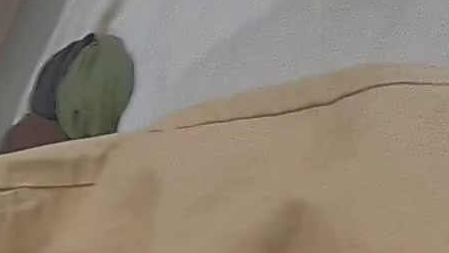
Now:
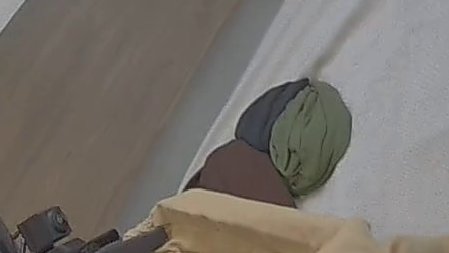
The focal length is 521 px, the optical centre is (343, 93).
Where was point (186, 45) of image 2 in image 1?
out of view
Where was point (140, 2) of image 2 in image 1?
out of view
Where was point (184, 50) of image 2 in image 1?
out of view
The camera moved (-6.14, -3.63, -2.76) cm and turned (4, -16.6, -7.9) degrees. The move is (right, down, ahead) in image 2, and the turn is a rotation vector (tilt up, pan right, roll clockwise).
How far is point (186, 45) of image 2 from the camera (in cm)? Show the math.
In image 1: out of view, so can't triangulate
Depth ≈ 113.2 cm
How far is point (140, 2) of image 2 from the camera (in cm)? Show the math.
In image 1: out of view, so can't triangulate
Depth ≈ 110.6 cm
